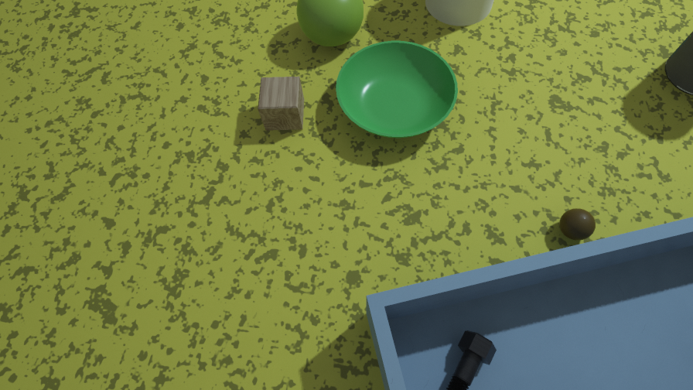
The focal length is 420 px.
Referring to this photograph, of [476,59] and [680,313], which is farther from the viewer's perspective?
[476,59]

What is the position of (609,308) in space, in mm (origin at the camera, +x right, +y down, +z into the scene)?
(233, 101, 376)

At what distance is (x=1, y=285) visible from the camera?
410mm

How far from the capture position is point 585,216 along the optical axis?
38.5cm

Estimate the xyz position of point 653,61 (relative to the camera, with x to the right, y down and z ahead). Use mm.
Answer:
(359, -156, 496)

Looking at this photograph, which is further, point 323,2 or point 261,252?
point 323,2

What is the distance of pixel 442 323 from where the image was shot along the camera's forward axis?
14.80 inches

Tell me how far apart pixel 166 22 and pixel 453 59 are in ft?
1.225

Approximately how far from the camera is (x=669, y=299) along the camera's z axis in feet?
1.236

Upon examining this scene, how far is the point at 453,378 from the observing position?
34.4 cm

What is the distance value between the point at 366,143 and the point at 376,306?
204 mm

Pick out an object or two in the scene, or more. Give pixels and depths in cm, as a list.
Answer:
- bowl (397,89): 48.8 cm
- ball (577,224): 38.5 cm
- block (281,103): 43.9 cm

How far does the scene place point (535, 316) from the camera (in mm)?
375

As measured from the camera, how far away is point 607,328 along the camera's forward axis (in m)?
0.368

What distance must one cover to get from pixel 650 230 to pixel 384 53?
31.4cm

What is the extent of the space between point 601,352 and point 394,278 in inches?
7.29

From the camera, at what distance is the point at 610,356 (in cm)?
35.9

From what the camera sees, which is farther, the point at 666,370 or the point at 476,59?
the point at 476,59
